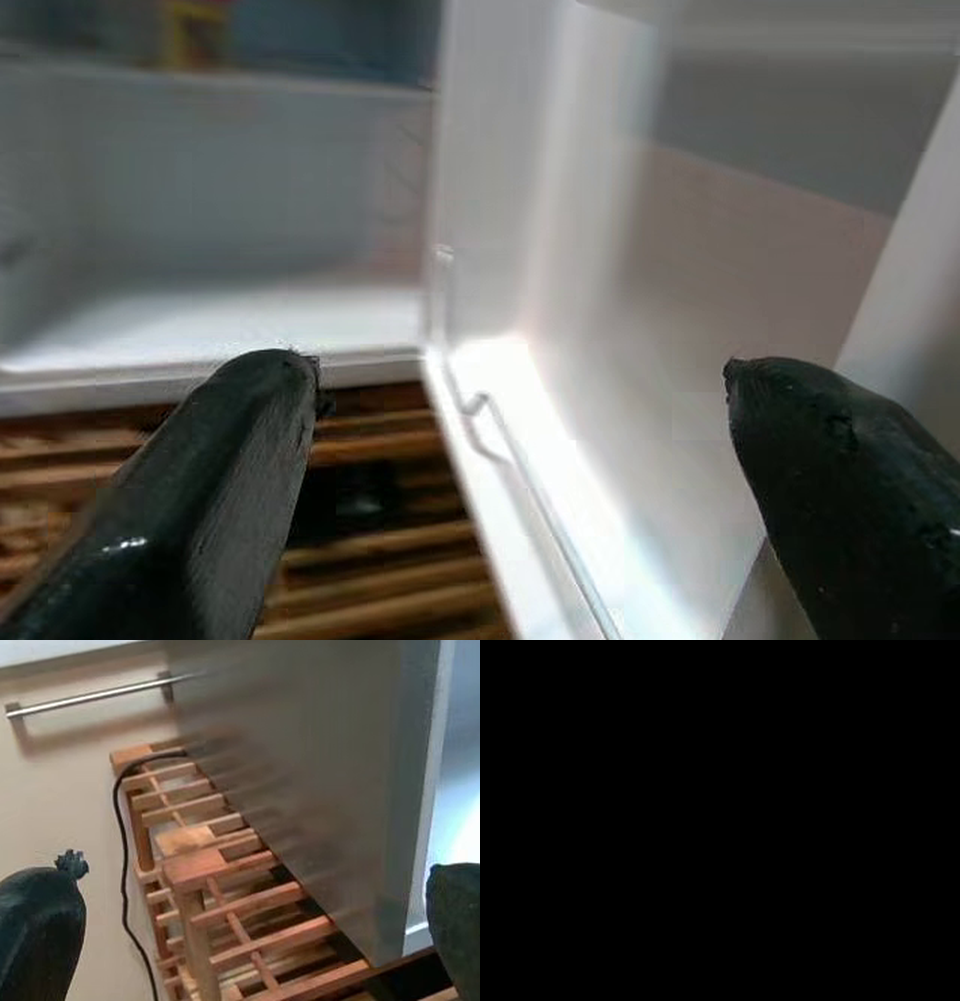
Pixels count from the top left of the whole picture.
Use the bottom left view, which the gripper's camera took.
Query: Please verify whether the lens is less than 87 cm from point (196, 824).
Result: Yes
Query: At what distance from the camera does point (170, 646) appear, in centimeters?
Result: 60.4 cm, roughly.
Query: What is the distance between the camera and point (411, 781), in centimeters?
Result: That's 29.3 cm.
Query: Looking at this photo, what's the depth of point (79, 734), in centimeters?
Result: 65.5 cm from the camera.
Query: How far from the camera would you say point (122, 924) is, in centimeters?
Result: That's 82.3 cm.
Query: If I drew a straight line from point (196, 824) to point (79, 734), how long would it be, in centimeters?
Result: Approximately 22.8 cm.
